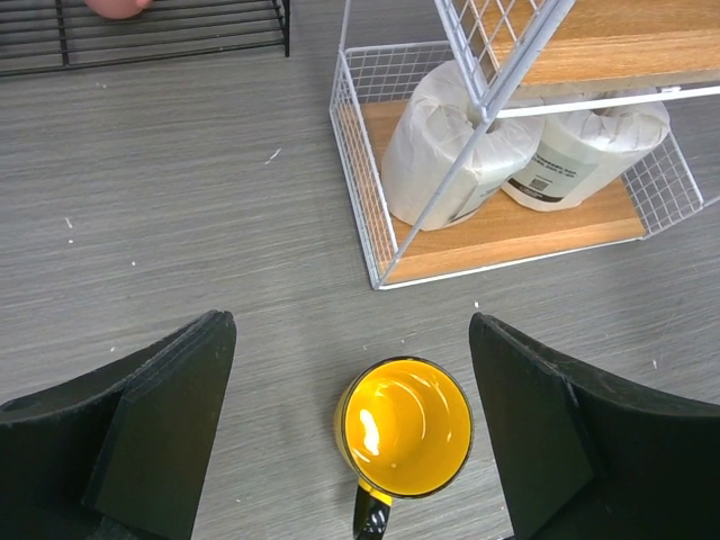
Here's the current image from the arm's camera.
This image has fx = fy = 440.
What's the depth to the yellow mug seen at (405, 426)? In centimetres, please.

34.5 centimetres

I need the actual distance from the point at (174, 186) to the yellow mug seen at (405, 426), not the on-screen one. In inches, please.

11.4 inches

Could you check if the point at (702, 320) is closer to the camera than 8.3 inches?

No

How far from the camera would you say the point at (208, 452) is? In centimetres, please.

12.7 centimetres

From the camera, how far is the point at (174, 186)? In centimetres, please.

39.9 centimetres

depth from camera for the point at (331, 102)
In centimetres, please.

44.4 centimetres

